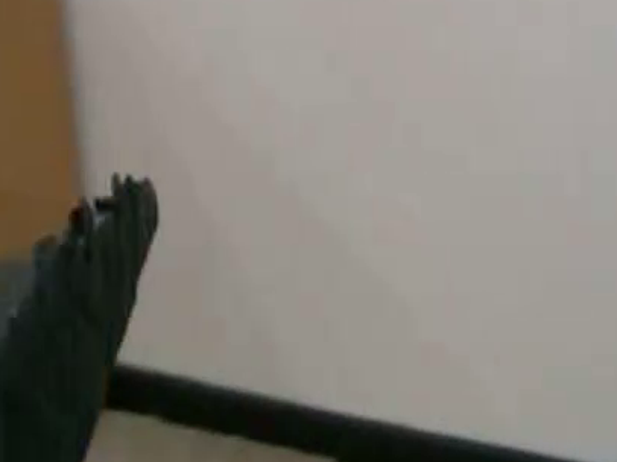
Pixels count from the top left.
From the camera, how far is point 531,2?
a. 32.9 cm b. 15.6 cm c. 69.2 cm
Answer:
c
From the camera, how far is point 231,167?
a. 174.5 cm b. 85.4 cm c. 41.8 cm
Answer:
b
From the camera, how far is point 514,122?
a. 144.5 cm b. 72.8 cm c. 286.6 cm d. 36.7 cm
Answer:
b
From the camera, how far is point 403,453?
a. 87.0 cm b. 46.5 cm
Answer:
a
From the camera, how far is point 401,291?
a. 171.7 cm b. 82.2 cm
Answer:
b
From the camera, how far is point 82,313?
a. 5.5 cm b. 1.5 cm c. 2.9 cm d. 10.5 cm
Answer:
d
